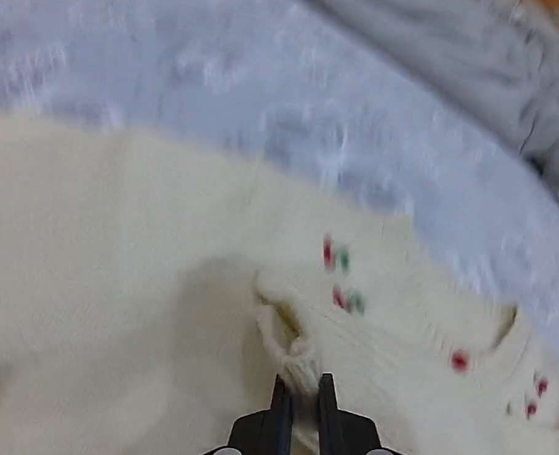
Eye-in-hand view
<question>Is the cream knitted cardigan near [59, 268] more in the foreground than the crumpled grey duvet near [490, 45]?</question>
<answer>yes</answer>
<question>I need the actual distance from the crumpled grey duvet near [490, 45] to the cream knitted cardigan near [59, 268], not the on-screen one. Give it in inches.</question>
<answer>39.5 in</answer>
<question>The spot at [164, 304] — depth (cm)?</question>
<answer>17.3 cm</answer>
